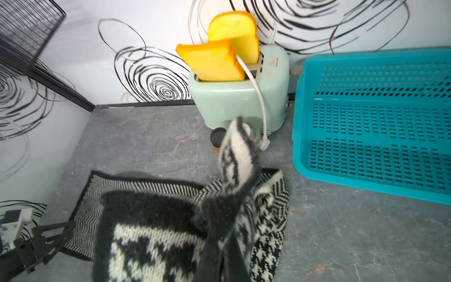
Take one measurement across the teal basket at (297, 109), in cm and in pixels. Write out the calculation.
Real size: about 26.3 cm
Edges: (371, 52), (371, 190)
Size in pixels = 190 - 52 = 138 px
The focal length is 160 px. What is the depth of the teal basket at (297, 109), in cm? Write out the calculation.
Distance from the camera = focal length * real size / size in pixels = 160 * 26.3 / 138 = 30.5 cm
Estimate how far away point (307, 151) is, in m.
0.385
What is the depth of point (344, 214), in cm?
32.4
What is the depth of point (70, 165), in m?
0.613
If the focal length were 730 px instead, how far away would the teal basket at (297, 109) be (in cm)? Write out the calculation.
Distance from the camera = focal length * real size / size in pixels = 730 * 26.3 / 138 = 139.1 cm
